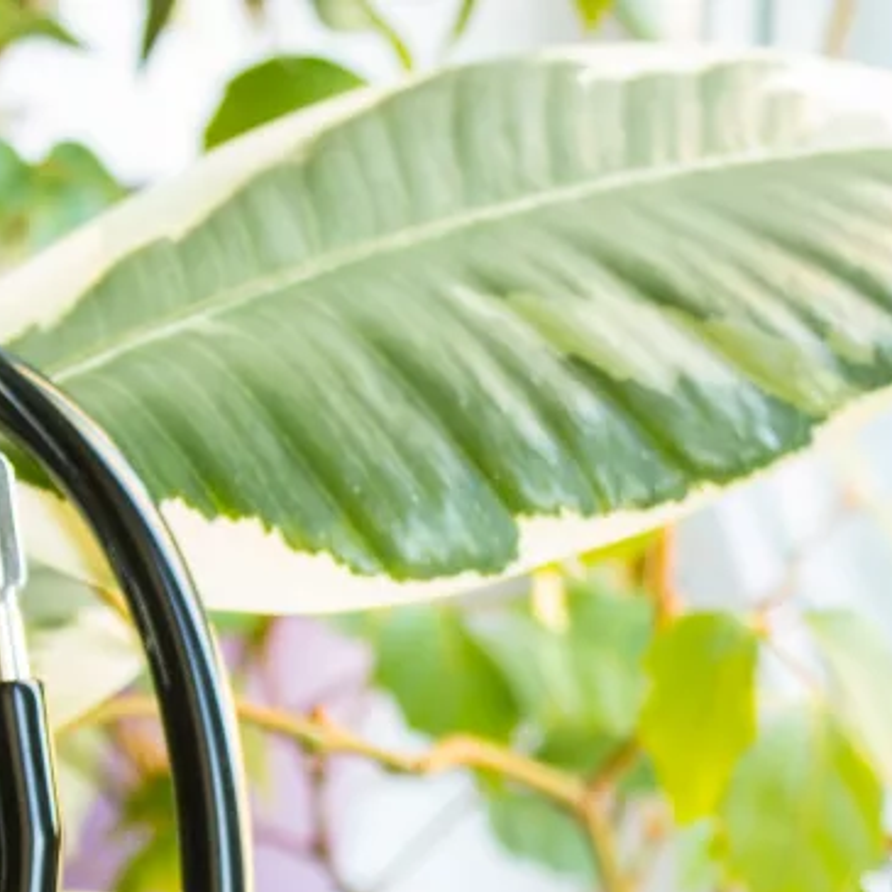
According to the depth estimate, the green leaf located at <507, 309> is 263 mm from the camera.
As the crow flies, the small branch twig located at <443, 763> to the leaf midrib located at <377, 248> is 148 mm.
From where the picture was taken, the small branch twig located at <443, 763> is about 403 mm away.
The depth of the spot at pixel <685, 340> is 257 mm.
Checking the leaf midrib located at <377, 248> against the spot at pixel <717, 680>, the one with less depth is the leaf midrib located at <377, 248>.
